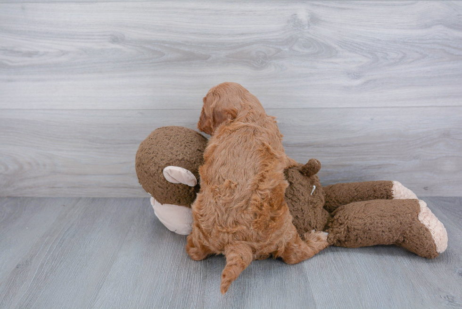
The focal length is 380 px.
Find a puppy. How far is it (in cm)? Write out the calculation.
Location: (244, 187)
Endpoints: (228, 82), (254, 259)
Size in the image = sqrt((254 - 228)^2 + (259 - 82)^2) = 179 px
True size ≈ 24.0 cm
Distance from the camera = focal length * true size / size in the image = 380 * 24.0 / 179 = 50.9 cm
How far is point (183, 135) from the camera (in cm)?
58.9
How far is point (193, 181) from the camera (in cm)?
56.4
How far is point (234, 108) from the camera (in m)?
0.540
